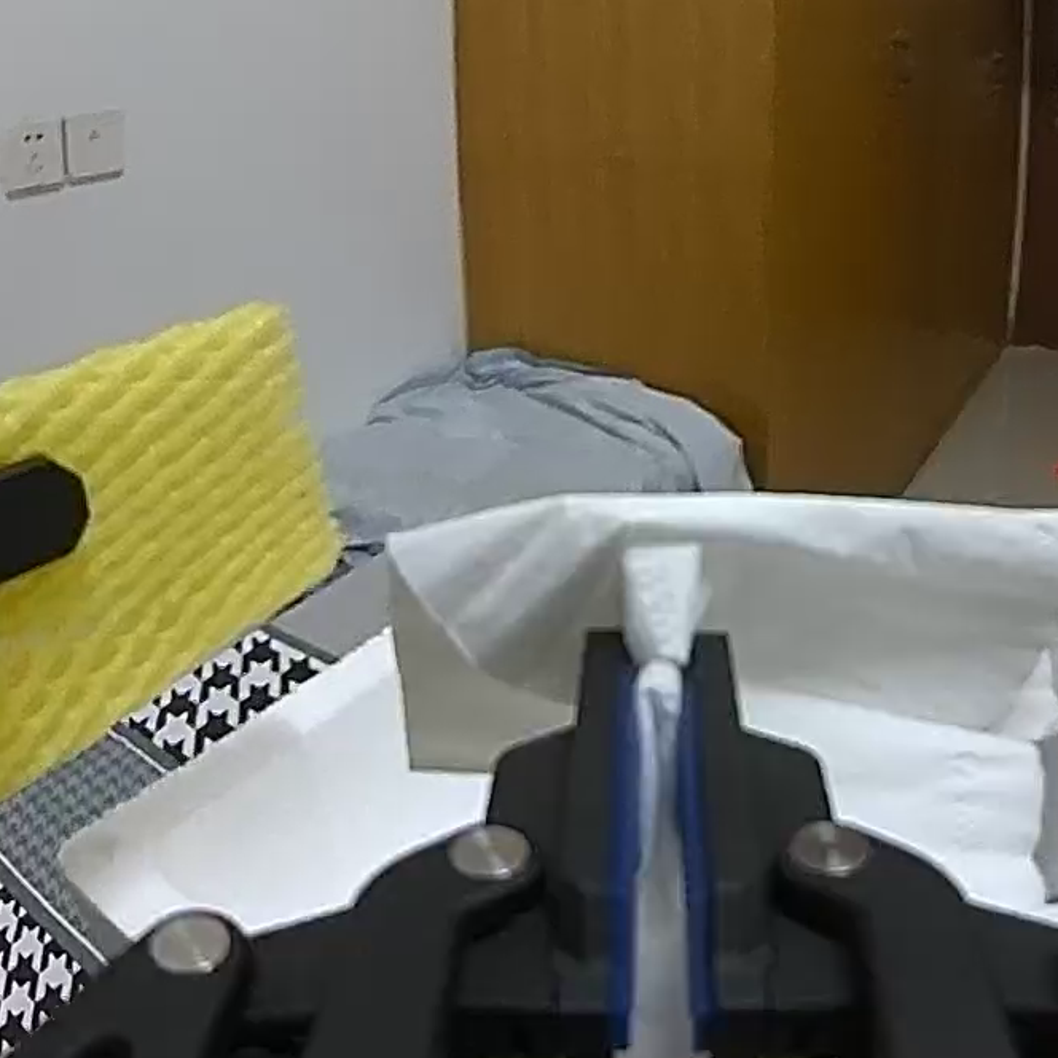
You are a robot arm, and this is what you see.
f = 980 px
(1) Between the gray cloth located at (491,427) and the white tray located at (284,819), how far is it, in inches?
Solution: 51
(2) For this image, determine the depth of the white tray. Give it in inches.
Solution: 8
